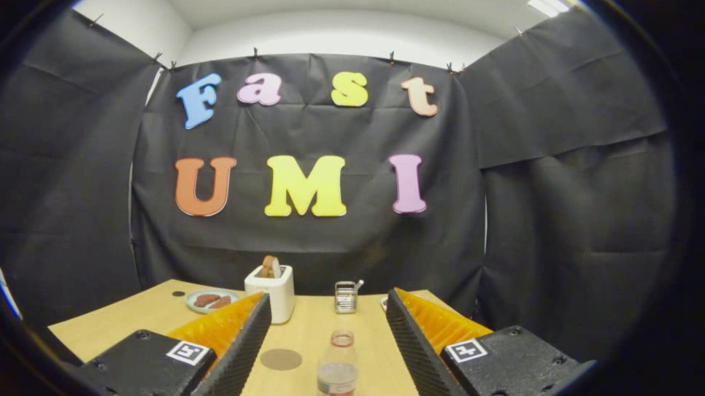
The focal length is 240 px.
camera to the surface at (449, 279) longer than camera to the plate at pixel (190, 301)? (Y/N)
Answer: Y.
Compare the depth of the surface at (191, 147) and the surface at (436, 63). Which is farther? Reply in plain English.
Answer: Comparing the surface at (191, 147) with the surface at (436, 63), the object at greater depth is the surface at (436, 63).
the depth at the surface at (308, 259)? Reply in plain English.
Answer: Measured from the camera, the surface at (308, 259) is 95.0 cm away.
